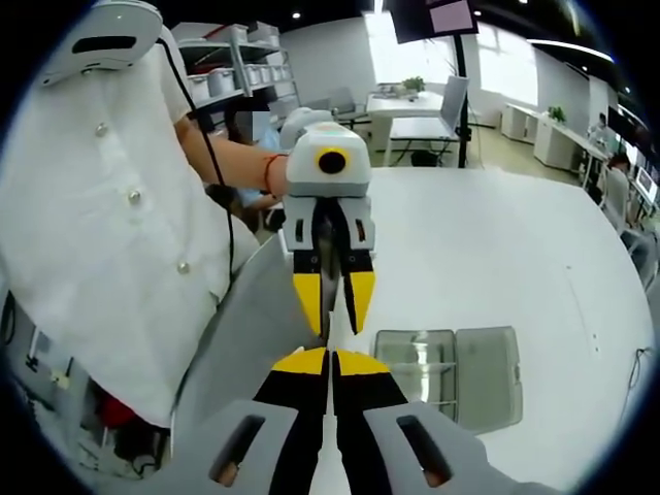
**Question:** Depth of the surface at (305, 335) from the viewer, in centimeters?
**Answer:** About 34.5 centimeters.

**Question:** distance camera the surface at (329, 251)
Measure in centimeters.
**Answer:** About 21.6 centimeters.

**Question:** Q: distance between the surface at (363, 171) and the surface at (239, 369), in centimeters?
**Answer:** About 27.6 centimeters.

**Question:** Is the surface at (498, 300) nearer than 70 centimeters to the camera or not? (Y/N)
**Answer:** Y.

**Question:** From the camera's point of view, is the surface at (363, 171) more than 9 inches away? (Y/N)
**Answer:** N.

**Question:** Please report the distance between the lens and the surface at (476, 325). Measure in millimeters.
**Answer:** About 298 millimeters.

